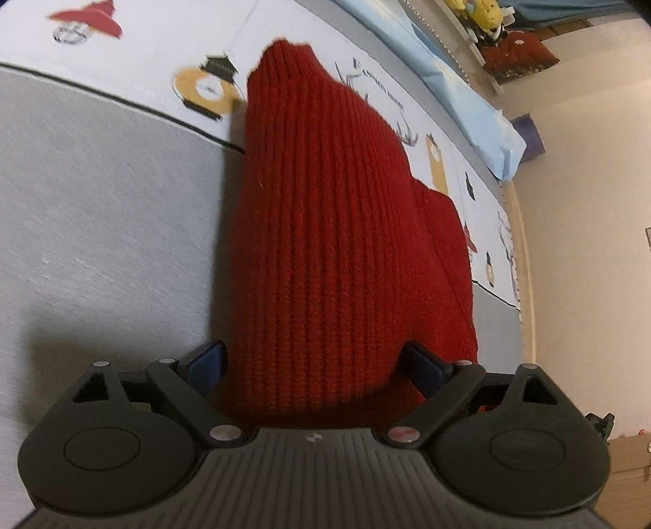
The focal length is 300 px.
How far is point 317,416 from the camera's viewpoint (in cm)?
12.5

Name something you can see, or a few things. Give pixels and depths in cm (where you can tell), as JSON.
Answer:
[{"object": "wall", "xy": [590, 203]}, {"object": "dark red ribbed knit garment", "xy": [333, 228], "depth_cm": 14.0}, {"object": "light blue cloth", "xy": [459, 93], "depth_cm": 65.0}]

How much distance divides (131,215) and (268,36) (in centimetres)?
25.0

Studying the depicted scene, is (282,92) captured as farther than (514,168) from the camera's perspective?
No

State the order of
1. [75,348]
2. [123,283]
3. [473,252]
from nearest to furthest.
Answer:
[75,348]
[123,283]
[473,252]

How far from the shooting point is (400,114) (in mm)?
414

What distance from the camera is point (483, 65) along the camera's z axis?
3.224ft

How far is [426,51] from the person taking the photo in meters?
0.56

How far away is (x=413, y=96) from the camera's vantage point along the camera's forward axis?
476mm

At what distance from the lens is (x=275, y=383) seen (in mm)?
124

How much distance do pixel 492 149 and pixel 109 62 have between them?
0.94 meters

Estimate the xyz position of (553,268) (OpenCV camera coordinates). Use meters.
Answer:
(0.961, -0.014, 0.956)

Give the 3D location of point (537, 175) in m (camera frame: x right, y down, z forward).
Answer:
(1.015, -0.442, 1.077)

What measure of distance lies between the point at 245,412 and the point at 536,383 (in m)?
0.12

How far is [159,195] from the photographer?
0.16 metres

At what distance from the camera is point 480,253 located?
537 mm

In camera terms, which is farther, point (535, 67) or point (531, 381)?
point (535, 67)

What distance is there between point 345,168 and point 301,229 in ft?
0.13
